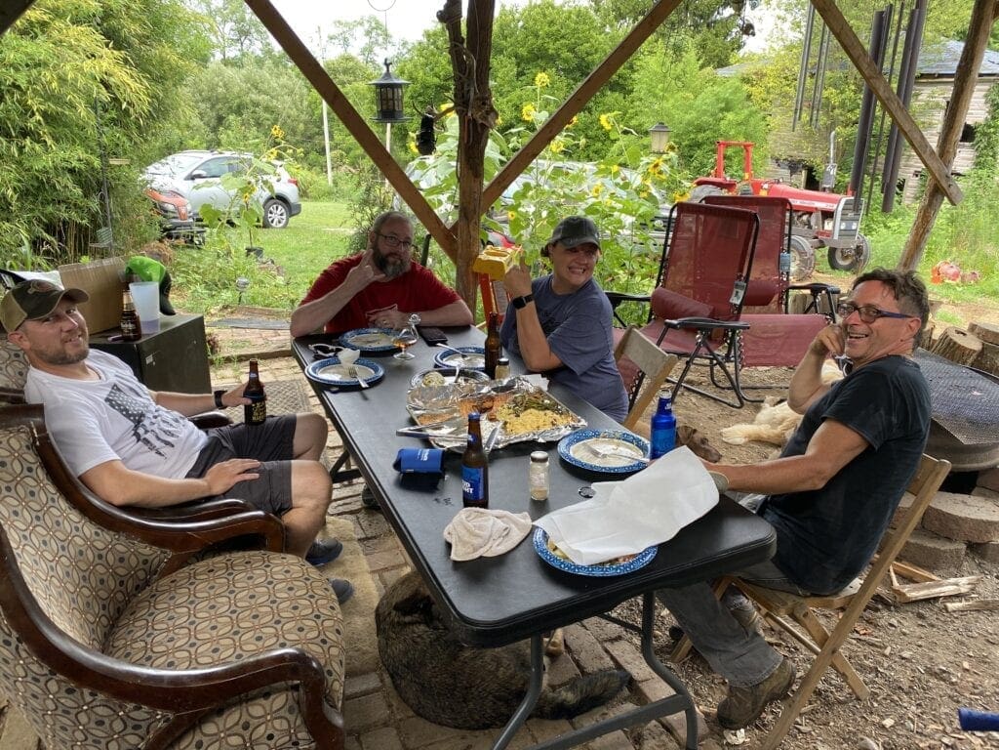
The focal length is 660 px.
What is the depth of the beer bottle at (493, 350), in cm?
251.4
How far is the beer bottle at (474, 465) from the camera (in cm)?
153.7
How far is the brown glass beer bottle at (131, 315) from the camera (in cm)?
308.0
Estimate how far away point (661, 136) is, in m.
6.227
